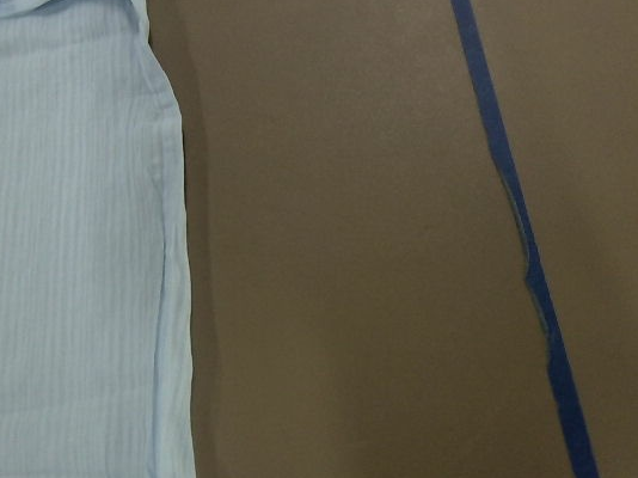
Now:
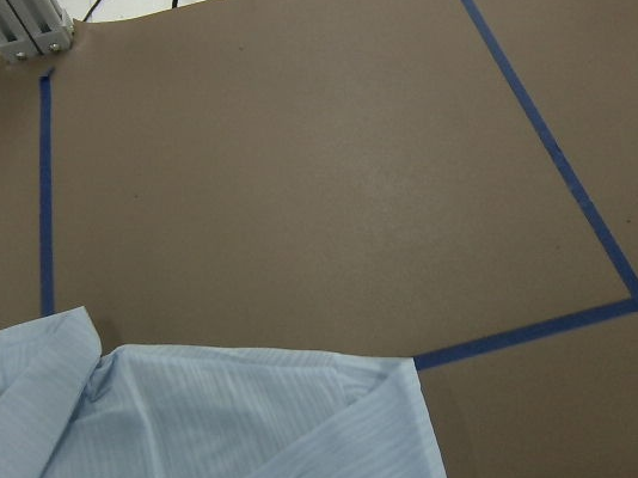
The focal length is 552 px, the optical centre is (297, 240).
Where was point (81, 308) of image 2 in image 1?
out of view
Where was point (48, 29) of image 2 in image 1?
out of view
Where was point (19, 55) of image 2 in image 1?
out of view
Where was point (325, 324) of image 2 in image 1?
out of view
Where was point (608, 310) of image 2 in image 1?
out of view
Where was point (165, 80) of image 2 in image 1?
out of view
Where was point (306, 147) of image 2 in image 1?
out of view
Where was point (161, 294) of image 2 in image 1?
out of view
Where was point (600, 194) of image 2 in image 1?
out of view
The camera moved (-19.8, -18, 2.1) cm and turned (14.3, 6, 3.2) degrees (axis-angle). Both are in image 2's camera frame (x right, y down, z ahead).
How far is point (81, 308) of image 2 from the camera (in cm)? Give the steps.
Match in image 1: out of view, so can't triangulate
Depth by eye: about 39.8 cm
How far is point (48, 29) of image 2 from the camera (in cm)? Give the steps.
Match in image 1: out of view, so can't triangulate
Depth by eye: about 50.5 cm
